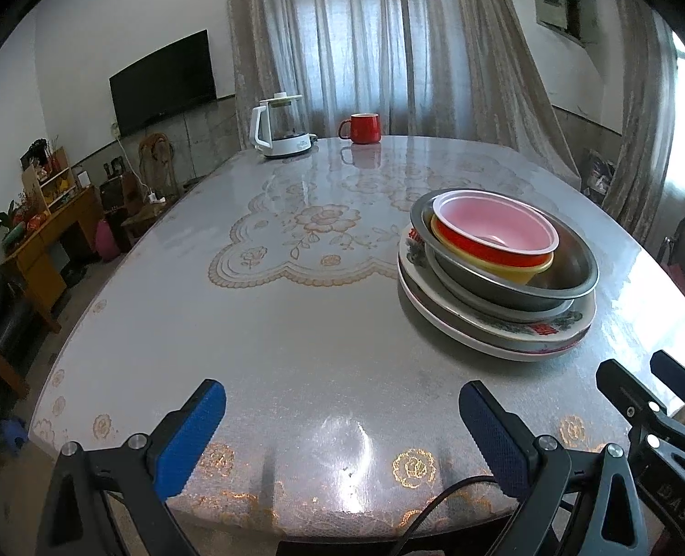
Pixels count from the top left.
By what amount is the point at column 544, row 156 deeper than the point at column 558, row 230?
Roughly 1.225 m.
How far does the point at column 418, row 211 lie from the point of view of this shot?
Close to 0.223 m.
Say which is more distant from the camera: the point at column 370, row 322 or the point at column 331, row 197.
The point at column 331, row 197 is the farther one.
How far away from the viewer does the point at column 347, row 325 sit?
About 0.225 m.
Are the camera and the point at column 237, row 497 separated by more than 0.2 m?
No.
So how far is the point at column 370, row 322 from the point at column 347, row 325?
I get 0.019 m.
